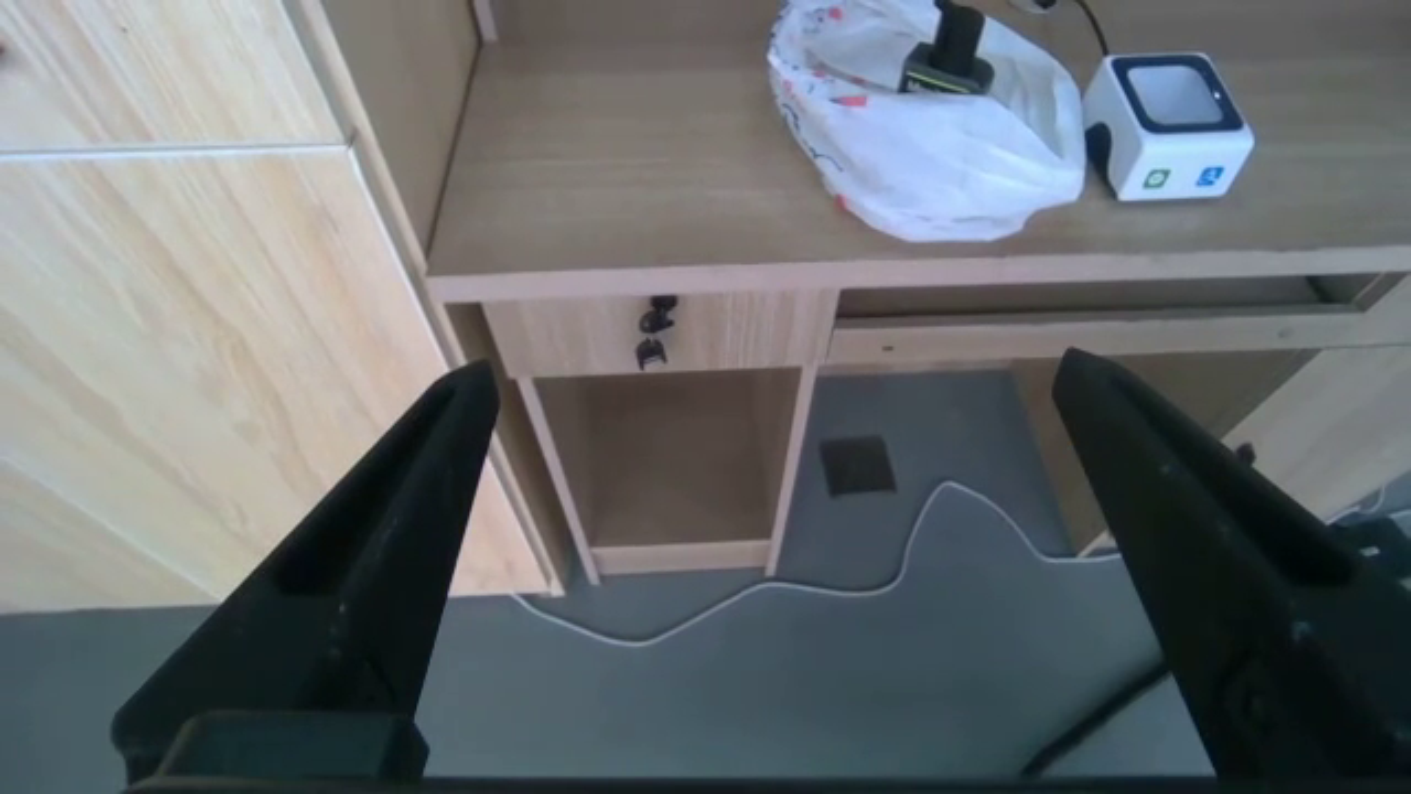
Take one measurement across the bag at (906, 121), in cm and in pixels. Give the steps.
True span ≈ 24.5 cm
Endpoints: (785, 121), (1081, 121)
Span in the image = 1081 − 785 = 296 px
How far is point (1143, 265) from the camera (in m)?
0.58
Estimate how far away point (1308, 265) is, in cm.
59.5
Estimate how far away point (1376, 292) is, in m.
0.67
